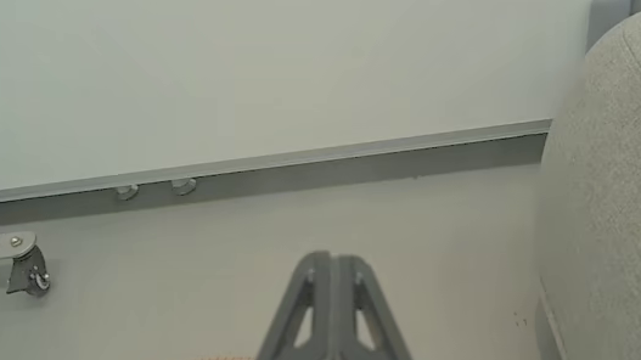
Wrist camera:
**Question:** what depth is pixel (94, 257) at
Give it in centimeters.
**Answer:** 87.7

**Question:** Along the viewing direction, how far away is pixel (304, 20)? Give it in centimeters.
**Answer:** 73.0

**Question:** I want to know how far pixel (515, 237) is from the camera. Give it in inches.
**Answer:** 29.1

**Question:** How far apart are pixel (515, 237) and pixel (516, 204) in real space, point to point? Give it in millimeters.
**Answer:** 65

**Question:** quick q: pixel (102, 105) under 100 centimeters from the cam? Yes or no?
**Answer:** yes

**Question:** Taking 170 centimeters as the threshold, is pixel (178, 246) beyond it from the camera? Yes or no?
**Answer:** no

